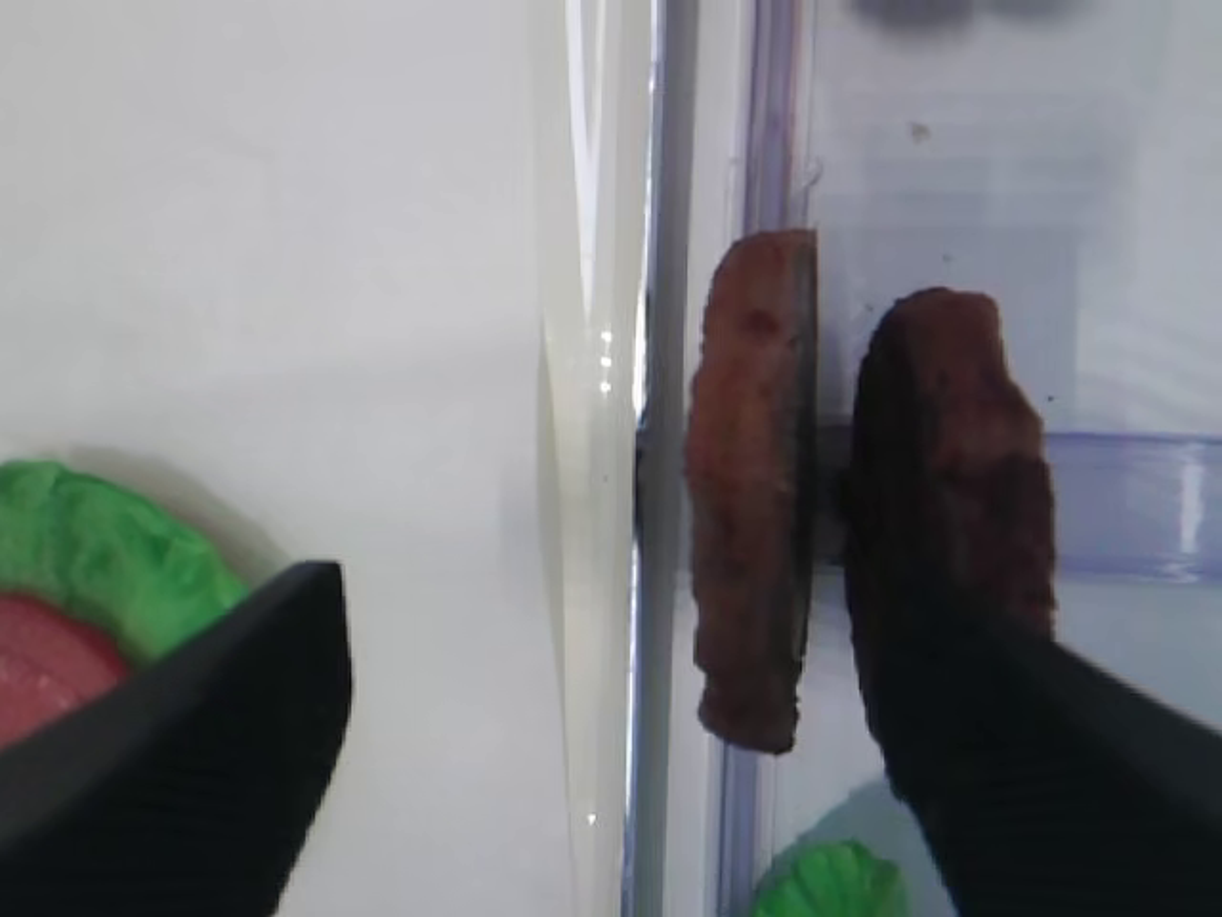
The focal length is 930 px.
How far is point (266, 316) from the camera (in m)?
0.227
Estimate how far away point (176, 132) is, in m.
0.224
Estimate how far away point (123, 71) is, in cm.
22.3
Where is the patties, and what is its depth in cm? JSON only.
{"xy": [755, 537], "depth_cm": 13.4}
